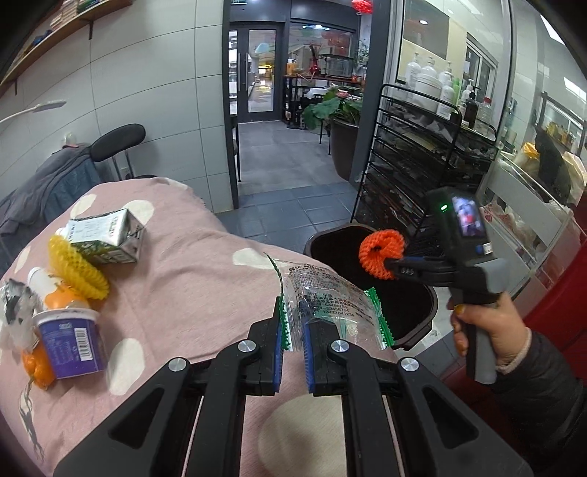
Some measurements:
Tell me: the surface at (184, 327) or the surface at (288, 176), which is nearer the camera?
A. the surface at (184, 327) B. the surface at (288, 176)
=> A.
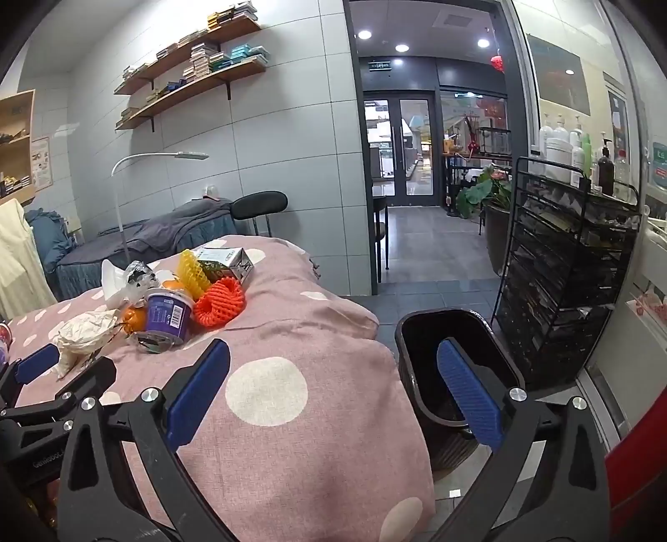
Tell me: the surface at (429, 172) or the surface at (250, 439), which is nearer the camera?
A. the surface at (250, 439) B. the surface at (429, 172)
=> A.
